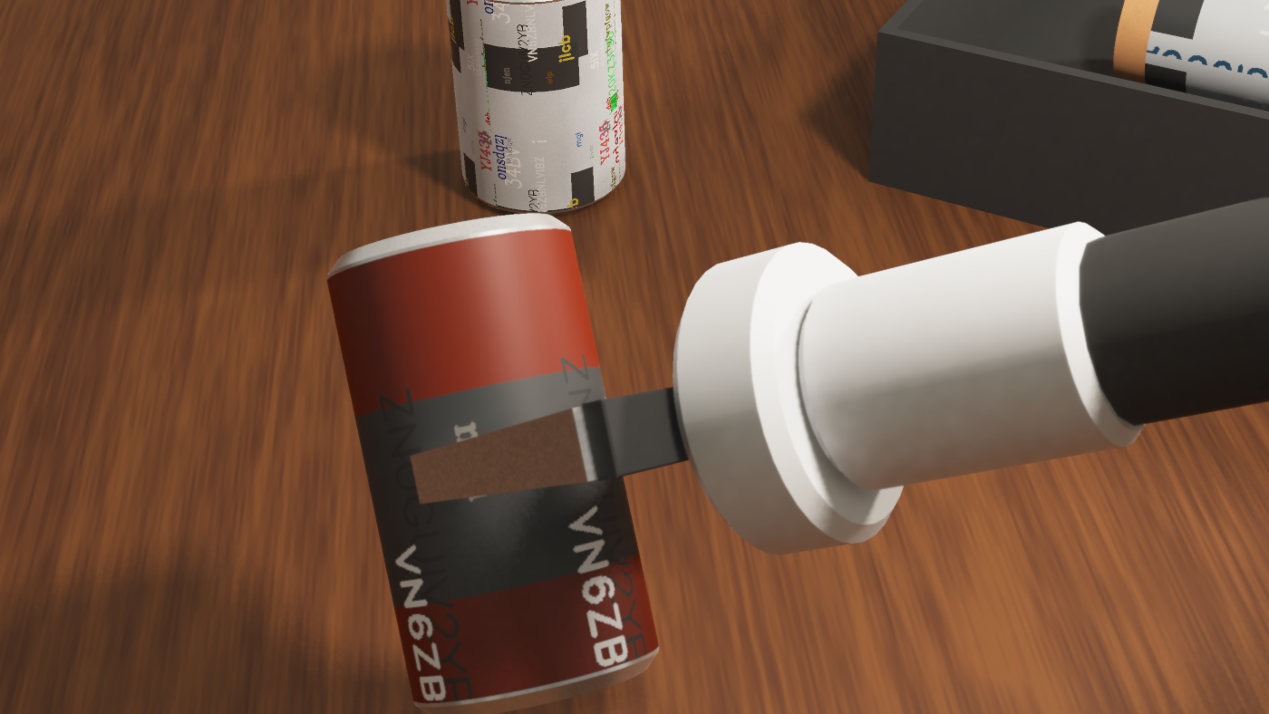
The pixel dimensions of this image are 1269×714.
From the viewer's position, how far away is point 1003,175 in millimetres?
788

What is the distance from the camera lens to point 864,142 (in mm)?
852

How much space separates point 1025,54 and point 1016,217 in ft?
0.483

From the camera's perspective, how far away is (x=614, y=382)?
0.713 metres

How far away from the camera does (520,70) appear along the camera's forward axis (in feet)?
2.493

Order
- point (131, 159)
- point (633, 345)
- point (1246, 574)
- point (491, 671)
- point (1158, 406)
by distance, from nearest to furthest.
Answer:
point (1158, 406)
point (491, 671)
point (1246, 574)
point (633, 345)
point (131, 159)

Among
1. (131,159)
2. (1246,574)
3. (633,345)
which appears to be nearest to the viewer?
(1246,574)

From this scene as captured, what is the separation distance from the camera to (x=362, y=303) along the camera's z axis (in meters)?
0.462

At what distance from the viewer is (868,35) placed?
93.6 cm

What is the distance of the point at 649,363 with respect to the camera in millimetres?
722

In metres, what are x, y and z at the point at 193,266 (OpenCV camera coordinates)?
(-0.189, -0.039, 0.784)

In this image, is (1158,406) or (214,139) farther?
(214,139)

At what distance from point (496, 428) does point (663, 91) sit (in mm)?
470

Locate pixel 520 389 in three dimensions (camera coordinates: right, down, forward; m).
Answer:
(-0.028, 0.008, 0.455)

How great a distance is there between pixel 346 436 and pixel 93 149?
260 mm

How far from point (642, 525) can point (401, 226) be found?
22.3 centimetres

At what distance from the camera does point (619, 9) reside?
778 mm

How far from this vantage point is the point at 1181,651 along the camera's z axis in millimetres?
594

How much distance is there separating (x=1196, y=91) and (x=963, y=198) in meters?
0.138

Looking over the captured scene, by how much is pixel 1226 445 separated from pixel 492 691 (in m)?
0.342

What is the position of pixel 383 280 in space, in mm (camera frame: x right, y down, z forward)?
(-63, -19, 457)

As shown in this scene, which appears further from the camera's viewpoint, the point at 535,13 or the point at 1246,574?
the point at 535,13

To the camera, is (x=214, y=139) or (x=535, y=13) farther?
(x=214, y=139)
